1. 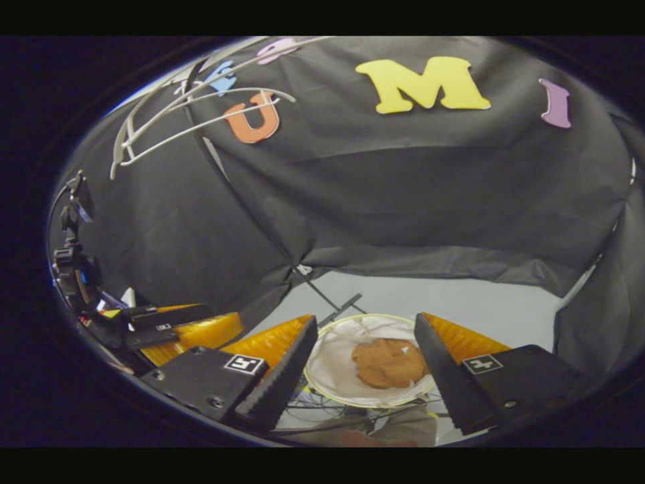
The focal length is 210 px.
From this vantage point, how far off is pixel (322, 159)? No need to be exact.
0.77 meters
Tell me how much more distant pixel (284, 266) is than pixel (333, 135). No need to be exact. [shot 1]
0.49 meters
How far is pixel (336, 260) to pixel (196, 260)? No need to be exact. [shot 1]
0.86 meters
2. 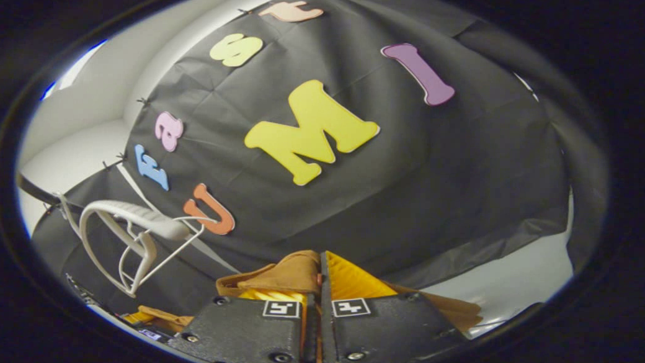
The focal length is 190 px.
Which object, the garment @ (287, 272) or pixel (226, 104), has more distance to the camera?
Pixel (226, 104)
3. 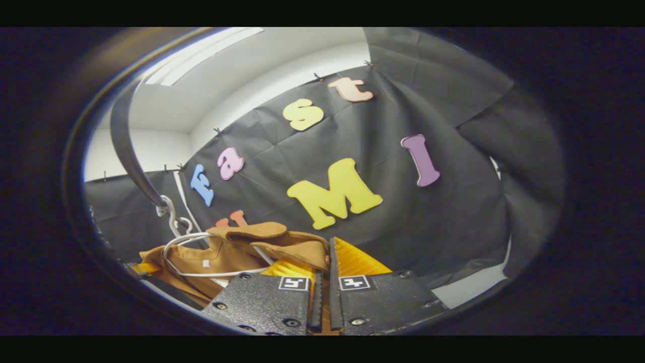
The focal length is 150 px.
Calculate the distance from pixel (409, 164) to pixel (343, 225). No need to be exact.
0.42 meters
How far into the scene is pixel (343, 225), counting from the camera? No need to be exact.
0.66 meters
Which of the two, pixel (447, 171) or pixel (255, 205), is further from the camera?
Pixel (255, 205)
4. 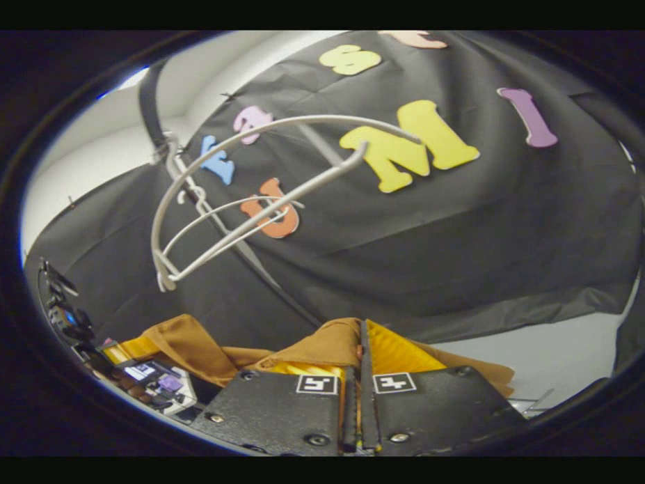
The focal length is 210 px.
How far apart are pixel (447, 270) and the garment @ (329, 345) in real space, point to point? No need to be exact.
0.80 meters
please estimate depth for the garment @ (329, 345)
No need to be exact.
0.10 meters
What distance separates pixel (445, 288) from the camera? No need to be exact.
0.79 meters
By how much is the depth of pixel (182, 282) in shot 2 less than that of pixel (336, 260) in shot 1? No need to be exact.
0.60 meters
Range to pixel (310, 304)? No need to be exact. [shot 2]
0.07 meters
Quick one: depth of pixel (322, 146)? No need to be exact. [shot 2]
0.54 meters
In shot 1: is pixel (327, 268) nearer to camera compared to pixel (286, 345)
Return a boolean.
False
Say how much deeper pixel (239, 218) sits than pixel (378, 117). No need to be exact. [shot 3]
0.23 meters
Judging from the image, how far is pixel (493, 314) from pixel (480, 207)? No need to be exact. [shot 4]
0.63 meters
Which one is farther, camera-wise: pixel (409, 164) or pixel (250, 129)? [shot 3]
Pixel (250, 129)
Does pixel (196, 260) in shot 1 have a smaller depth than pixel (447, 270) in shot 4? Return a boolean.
False
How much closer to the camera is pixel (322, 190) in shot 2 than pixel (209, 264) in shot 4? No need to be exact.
0.24 meters
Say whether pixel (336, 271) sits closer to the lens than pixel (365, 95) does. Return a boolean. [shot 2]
True
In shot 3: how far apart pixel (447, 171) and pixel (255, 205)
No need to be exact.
0.96 meters
